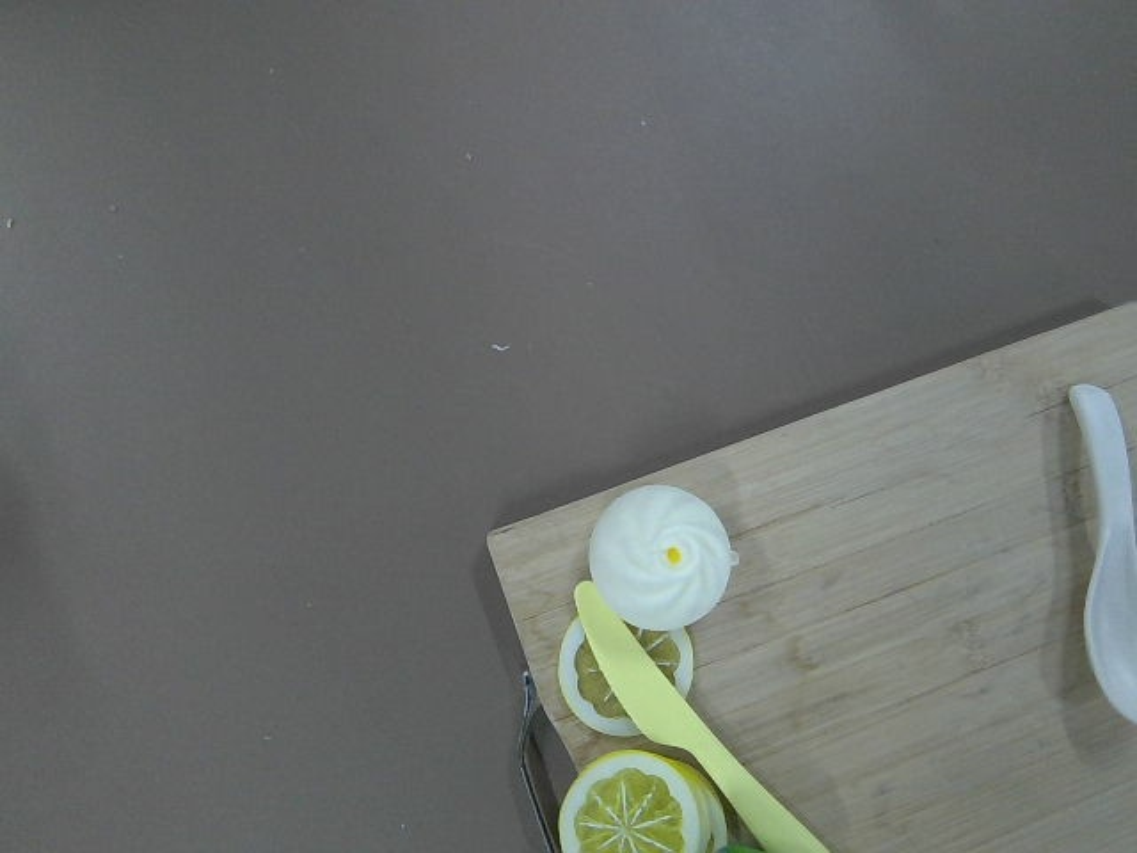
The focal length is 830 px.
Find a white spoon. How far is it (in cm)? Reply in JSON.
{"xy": [1111, 599], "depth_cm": 36.1}
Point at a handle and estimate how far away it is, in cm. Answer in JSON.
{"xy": [1098, 422], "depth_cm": 37.1}
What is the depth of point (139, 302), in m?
0.38
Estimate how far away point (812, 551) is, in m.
0.37
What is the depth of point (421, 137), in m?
0.40
